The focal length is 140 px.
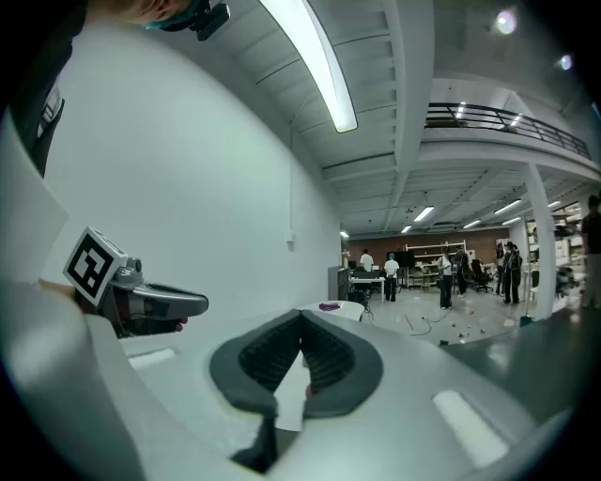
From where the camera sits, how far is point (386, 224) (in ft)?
15.152

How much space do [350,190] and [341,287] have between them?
2.012m

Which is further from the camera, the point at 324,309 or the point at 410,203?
the point at 410,203

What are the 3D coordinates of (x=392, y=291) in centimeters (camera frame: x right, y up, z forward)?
(300.7, -171.8, 406.5)

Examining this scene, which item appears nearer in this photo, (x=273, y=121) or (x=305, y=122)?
(x=273, y=121)

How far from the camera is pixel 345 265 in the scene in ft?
8.714

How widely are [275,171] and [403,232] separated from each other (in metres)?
5.542

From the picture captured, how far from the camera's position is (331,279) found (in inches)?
77.34

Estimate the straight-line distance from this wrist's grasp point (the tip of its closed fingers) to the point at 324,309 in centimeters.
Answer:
107.1

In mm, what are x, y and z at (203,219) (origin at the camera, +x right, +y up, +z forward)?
(-433, 90, 546)

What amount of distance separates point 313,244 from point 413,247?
16.624 ft

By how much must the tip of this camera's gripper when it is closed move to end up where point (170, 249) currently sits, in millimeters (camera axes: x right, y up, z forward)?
(-485, 17, 310)

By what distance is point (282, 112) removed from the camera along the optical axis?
1.170 m

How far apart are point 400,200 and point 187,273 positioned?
13.511 feet

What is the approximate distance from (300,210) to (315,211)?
411 mm

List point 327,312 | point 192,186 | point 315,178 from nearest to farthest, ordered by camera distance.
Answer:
1. point 192,186
2. point 327,312
3. point 315,178

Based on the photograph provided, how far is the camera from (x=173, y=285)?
0.410 metres

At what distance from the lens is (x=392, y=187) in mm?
2601

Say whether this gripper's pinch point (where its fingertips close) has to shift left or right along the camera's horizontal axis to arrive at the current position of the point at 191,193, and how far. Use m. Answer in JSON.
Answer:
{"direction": "left", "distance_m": 0.464}

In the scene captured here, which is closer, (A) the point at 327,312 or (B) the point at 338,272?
(A) the point at 327,312

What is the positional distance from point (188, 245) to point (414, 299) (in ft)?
18.349

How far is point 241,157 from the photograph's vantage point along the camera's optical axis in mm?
743

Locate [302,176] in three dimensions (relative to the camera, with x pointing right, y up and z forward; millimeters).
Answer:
(10, 700, 1480)

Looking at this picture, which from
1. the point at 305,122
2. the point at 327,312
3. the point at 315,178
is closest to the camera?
the point at 327,312

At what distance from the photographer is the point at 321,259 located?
5.893 ft

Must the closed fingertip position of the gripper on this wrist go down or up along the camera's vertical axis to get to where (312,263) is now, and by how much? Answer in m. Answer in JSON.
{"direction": "down", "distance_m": 0.205}

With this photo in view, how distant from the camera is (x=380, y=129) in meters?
1.295
